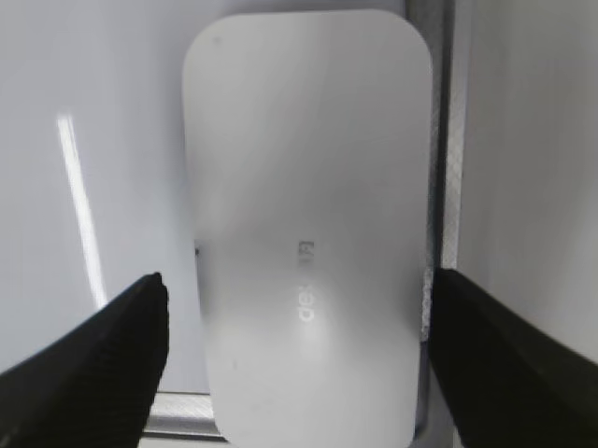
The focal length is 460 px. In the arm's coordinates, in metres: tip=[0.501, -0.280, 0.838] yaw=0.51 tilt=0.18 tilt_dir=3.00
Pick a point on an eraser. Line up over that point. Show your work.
Eraser: at (308, 215)
Spot straight below the gripper: (298, 297)
Error right in the picture ≈ 0.003 m
Error up in the picture ≈ 0.024 m
Picture right, in the arm's axes = (cos(yaw), sin(yaw)) = (cos(0.51), sin(0.51)) = (0.873, 0.488)
Picture up, in the arm's axes = (-sin(yaw), cos(yaw)) = (-0.488, 0.873)
Move = error right · picture right + error up · picture up = 0.003 · (0.873, 0.488) + 0.024 · (-0.488, 0.873) = (-0.009, 0.022) m
Target = tip + move = (0.501, -0.280) + (-0.009, 0.022) = (0.492, -0.258) m
Distance to move = √((-0.009)² + 0.022²) = 0.024 m
Lined up to begin with (within 0.02 m)? 0.024 ≥ 0.02, so no
